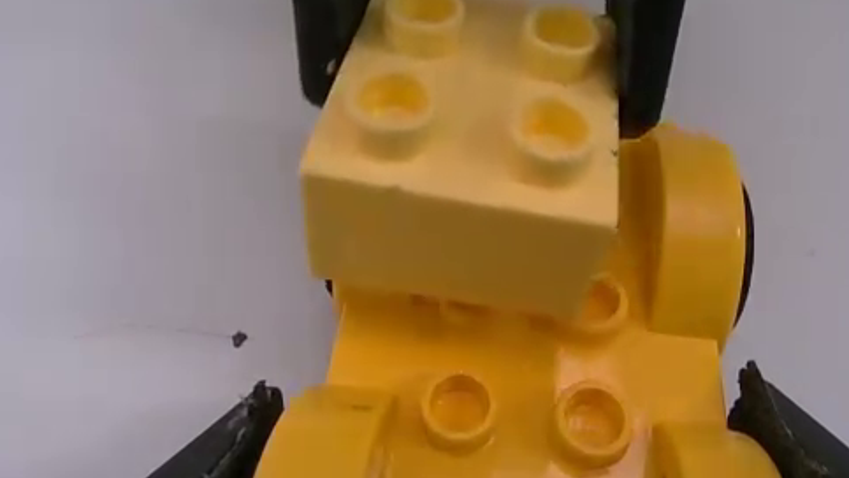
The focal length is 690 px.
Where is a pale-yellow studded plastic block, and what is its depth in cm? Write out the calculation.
Pixel: (459, 164)
Edges: (317, 125), (615, 169)
Apparent span = √((615 − 317)² + (169 − 125)²) = 301 px
True span ≈ 3.2 cm
Depth = focal length × true span / apparent span = 690 × 3.2 / 301 = 7.3 cm
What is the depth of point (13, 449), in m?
0.096
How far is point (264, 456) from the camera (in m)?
0.070
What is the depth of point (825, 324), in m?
0.117
